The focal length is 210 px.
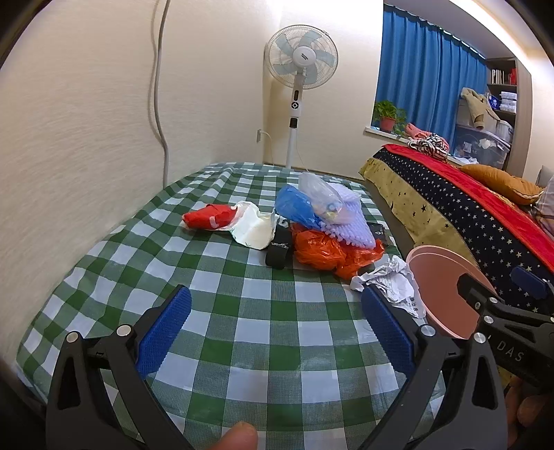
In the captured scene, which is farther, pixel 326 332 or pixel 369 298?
pixel 326 332

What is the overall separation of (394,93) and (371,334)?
7.959 feet

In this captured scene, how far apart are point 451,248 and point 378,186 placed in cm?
62.9

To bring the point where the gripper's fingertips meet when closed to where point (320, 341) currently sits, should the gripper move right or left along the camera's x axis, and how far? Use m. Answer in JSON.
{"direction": "right", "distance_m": 0.042}

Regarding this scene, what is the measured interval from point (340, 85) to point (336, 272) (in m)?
1.517

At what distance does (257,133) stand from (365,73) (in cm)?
95.0

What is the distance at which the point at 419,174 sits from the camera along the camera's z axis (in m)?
0.630

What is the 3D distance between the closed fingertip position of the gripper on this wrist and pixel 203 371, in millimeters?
107

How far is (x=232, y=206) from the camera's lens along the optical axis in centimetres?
40.5

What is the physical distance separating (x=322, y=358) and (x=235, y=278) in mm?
135

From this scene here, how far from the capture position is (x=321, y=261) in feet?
0.807

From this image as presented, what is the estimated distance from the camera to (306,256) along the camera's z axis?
10.02 inches

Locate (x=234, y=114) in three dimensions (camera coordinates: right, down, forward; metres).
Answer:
(-0.172, -0.451, 0.767)

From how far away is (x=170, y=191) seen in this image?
392 mm

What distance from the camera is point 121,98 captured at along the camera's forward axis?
0.714 feet

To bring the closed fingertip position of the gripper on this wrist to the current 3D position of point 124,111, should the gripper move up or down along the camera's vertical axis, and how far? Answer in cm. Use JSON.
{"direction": "up", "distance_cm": 21.7}

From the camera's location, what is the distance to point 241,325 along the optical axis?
19.2 centimetres

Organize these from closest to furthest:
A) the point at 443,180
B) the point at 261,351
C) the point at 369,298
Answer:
the point at 369,298 → the point at 261,351 → the point at 443,180

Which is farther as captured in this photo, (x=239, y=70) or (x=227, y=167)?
(x=239, y=70)

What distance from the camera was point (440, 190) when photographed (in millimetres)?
491

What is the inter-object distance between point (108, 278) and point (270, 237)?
0.759ft

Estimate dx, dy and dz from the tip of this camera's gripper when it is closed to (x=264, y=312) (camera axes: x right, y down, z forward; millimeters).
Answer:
(-13, 55, 79)

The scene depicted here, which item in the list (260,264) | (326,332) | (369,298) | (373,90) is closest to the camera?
(369,298)

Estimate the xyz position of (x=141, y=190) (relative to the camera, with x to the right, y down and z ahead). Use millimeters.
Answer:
(-255, -68, 339)

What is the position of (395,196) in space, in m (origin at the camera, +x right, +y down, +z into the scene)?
(0.490, -0.126, 0.785)

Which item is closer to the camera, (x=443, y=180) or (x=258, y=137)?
(x=443, y=180)

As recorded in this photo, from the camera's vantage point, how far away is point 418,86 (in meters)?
1.572
